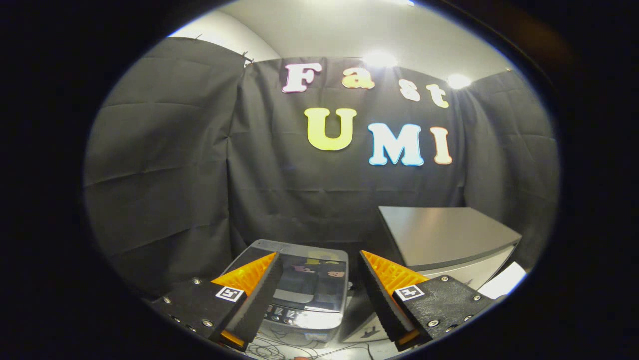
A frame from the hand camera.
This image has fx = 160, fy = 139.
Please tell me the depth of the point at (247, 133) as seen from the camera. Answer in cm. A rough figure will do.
86 cm
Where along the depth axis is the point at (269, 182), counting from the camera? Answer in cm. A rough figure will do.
94 cm
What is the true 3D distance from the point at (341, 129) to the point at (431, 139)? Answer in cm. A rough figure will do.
63 cm
